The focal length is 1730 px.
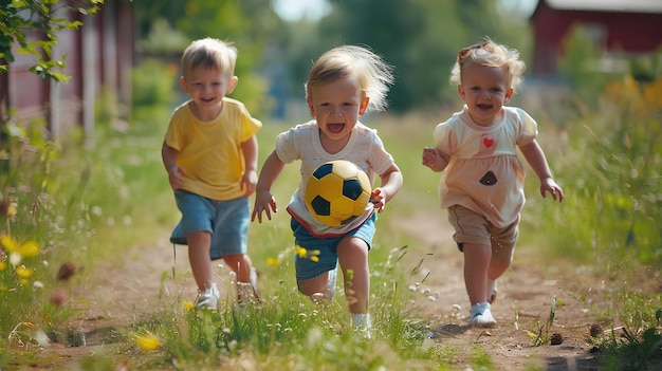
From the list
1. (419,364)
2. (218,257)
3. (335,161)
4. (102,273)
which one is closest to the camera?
(419,364)

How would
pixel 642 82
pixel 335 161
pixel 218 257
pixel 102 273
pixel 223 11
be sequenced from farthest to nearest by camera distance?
pixel 223 11
pixel 642 82
pixel 102 273
pixel 218 257
pixel 335 161

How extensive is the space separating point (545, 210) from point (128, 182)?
16.6 ft

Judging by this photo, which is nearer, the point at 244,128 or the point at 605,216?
the point at 244,128

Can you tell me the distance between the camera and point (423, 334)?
8078 millimetres

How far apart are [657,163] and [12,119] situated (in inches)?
202

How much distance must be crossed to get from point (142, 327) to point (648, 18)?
205 ft

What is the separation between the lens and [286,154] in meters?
8.83

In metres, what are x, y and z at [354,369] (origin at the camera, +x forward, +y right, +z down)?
(6.11, 0.08, 0.65)

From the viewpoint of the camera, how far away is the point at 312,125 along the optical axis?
28.9ft

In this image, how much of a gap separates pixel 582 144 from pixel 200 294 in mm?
7745

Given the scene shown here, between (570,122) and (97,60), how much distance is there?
38.0 feet

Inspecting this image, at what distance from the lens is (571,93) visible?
3919cm

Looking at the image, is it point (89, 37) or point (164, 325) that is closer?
point (164, 325)

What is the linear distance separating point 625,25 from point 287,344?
64.3 m

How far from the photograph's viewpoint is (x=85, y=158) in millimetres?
16625

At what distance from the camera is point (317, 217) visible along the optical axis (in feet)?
27.2

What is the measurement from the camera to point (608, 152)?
13.3 meters

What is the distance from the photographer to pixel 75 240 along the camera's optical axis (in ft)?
35.2

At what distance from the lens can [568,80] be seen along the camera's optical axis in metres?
49.0

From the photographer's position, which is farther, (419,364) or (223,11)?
(223,11)

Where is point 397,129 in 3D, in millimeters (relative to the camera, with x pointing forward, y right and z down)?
(41625, 1591, -1349)

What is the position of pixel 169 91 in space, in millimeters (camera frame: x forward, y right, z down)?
(35531, -3314, -1934)
